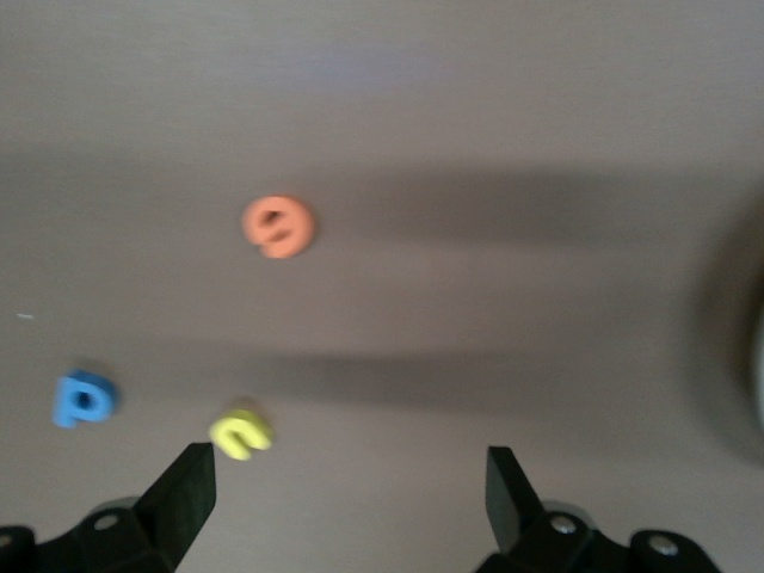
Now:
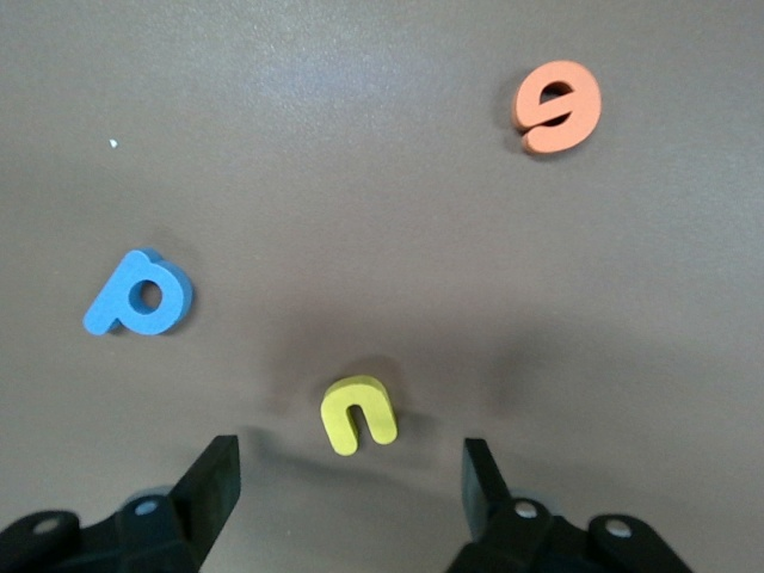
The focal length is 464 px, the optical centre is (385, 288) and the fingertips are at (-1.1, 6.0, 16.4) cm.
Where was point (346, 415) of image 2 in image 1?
[233, 437]
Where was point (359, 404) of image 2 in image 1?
[237, 431]
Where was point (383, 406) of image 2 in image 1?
[253, 428]
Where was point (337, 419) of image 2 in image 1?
[228, 443]
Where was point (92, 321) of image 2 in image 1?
[59, 421]
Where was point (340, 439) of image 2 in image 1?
[238, 452]
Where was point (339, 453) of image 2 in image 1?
[241, 459]
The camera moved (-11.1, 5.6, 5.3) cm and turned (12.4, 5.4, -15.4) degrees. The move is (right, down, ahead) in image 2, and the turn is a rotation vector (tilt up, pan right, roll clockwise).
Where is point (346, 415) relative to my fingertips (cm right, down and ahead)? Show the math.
Match in image 1: (233, 437)
Lens distortion: small
Corrected for the turn = (233, 437) rotated by (-12.4, -5.4, 15.4) degrees = (112, 505)
Shift in x = 112 - 346 = -234 px
Pixels from centre = 112 - 385 = -273 px
Depth = (focal length · move right - pixels from centre · move ahead) / shift = (464 · (-11.1) - (-273) · 5.3) / (-234) = (-5150.4 - (-1446.9)) / (-234) = -3703.5 / (-234) = 15.8 cm
Right of the camera = (x - centre x) · depth / focal length = (346 - 385) · 15.8 / 464 = -1.3 cm
Down from the camera = (y - centre y) · depth / focal length = (415 - 288) · 15.8 / 464 = 4.3 cm
From the fingertips = (right, down, depth) - fingertips = (-1.3, 4.3, 15.8) - (-1.1, 6.0, 16.4) = (-0.2, -1.7, -0.6) cm
Between the fingers? maybe
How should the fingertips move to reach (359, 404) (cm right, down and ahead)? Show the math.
Match in image 1: (237, 431)
Lens distortion: small
Corrected for the turn = (237, 431) rotated by (-12.4, -5.4, 15.4) degrees = (120, 499)
Shift in x = 120 - 359 = -239 px
Pixels from centre = 120 - 385 = -265 px
Depth = (focal length · move right - pixels from centre · move ahead) / shift = (464 · (-11.1) - (-265) · 5.3) / (-239) = (-5150.4 - (-1404.5)) / (-239) = -3745.9 / (-239) = 15.7 cm
Right of the camera = (x - centre x) · depth / focal length = (359 - 385) · 15.7 / 464 = -0.9 cm
Down from the camera = (y - centre y) · depth / focal length = (404 - 288) · 15.7 / 464 = 3.9 cm
From the fingertips = (right, down, depth) - fingertips = (-0.9, 3.9, 15.7) - (-1.1, 6.0, 16.4) = (0.2, -2.1, -0.7) cm
Between the fingers? no
